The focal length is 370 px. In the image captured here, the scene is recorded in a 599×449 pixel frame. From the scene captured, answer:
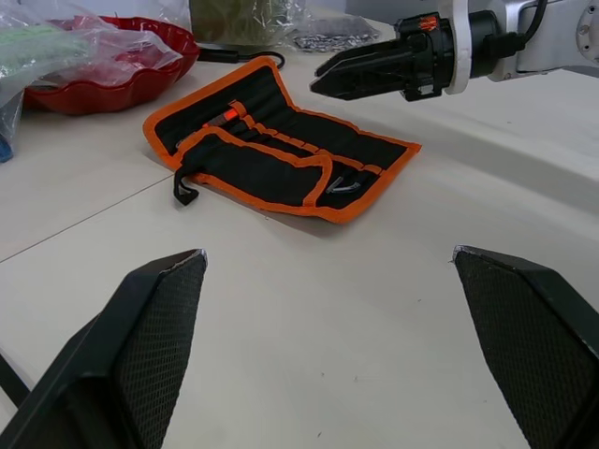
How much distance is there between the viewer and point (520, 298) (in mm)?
72

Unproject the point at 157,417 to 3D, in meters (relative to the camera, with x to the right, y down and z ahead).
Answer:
(-0.027, 0.037, 0.069)

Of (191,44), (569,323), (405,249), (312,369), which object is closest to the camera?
(569,323)

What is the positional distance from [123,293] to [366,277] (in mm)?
188

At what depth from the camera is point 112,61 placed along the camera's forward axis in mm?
373

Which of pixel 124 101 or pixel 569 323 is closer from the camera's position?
pixel 569 323

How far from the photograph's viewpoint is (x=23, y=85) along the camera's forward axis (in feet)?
1.07

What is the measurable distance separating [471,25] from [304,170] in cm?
16.9

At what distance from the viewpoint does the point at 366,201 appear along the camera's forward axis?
0.921 ft

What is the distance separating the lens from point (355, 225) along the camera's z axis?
10.86 inches

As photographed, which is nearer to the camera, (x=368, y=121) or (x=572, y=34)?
(x=572, y=34)

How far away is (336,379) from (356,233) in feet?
0.37

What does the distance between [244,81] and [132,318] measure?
356 millimetres

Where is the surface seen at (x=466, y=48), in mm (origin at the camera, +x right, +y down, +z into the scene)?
(126, -132, 275)

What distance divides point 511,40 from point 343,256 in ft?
0.69

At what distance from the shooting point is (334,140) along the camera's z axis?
1.182ft

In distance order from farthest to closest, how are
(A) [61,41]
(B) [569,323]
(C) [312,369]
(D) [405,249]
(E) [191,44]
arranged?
1. (E) [191,44]
2. (A) [61,41]
3. (D) [405,249]
4. (C) [312,369]
5. (B) [569,323]

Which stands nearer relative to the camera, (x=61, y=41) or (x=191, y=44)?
(x=61, y=41)

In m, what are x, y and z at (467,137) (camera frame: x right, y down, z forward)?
(0.175, -0.088, 0.381)

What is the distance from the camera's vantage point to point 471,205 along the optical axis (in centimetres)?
30.1

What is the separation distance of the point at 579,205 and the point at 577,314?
31.4 cm

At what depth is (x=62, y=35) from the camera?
0.36 m

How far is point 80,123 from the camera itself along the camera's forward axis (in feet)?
1.25
